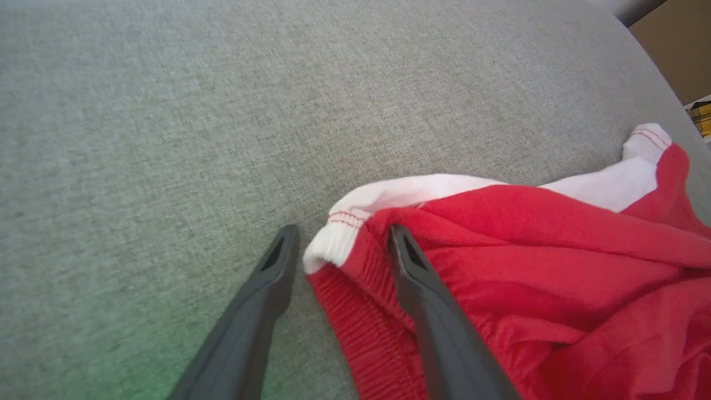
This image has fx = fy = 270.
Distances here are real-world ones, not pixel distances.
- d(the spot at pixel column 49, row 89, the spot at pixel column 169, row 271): 8.3 cm
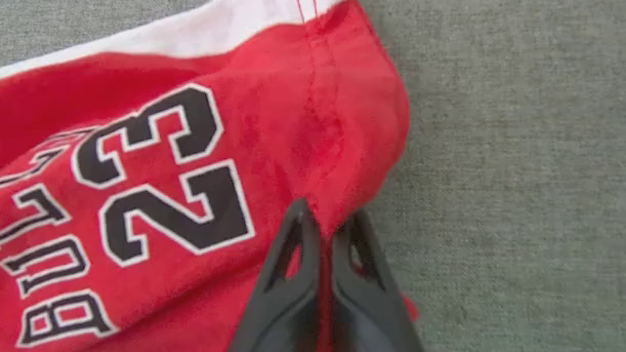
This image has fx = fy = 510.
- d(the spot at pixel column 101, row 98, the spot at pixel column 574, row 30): 14.2 cm
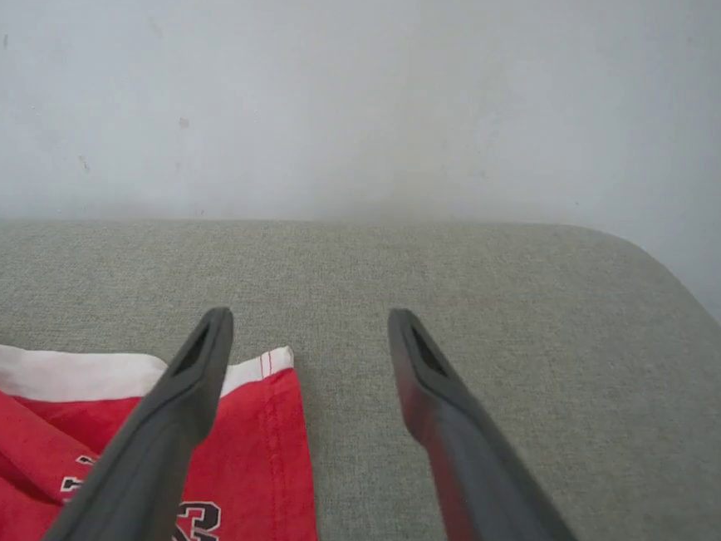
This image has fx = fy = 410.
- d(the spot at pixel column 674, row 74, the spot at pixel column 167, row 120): 48.6 cm
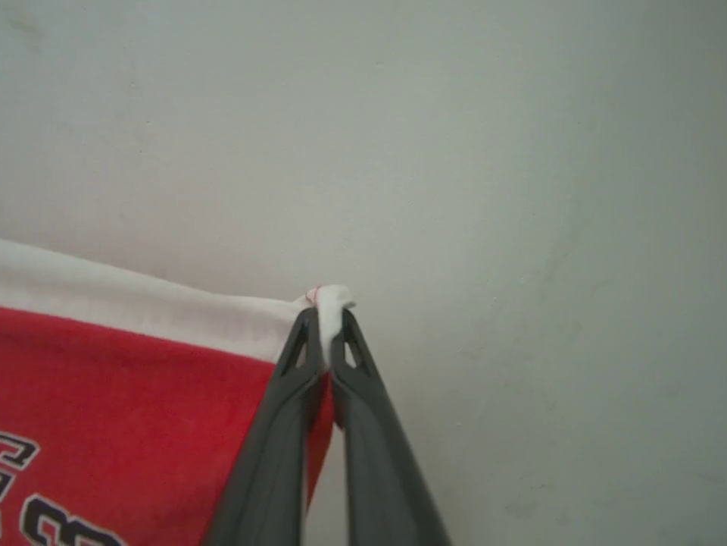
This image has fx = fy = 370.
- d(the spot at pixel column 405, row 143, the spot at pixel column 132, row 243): 17.9 cm
